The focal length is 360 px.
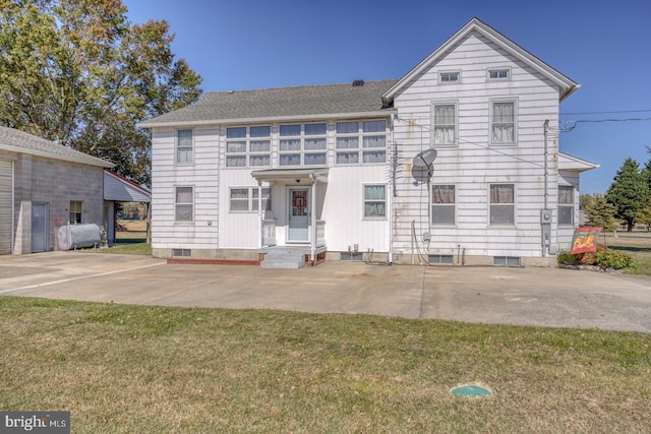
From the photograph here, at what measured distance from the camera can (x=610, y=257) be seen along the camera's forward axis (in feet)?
36.3

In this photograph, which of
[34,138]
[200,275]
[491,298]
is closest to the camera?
[491,298]

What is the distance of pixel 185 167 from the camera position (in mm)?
14523

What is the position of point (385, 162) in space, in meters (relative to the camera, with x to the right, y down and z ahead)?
(2.15, -1.98, 13.05)

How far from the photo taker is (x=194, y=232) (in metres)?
14.4

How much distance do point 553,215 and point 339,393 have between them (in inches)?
453

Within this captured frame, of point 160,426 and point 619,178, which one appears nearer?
point 160,426

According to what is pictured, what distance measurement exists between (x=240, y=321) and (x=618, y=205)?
58644mm

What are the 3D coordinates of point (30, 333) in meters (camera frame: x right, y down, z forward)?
(-4.06, 1.61, 4.97)

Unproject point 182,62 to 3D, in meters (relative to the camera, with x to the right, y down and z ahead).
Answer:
(-10.65, -11.52, 26.95)

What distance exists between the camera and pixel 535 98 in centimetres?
1209

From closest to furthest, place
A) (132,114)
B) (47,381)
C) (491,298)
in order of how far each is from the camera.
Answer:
(47,381) < (491,298) < (132,114)

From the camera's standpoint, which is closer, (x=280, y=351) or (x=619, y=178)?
(x=280, y=351)

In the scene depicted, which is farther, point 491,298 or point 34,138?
point 34,138

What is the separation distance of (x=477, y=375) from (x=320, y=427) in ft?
5.88

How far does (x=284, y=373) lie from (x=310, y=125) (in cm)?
1112

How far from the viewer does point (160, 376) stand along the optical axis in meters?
3.71

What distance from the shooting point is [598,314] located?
5.91 m

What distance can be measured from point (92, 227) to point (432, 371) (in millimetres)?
20455

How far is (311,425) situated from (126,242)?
85.4ft

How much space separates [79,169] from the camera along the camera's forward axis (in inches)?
757

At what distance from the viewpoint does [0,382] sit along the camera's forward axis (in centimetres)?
355

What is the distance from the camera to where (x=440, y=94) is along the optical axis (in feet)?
41.5
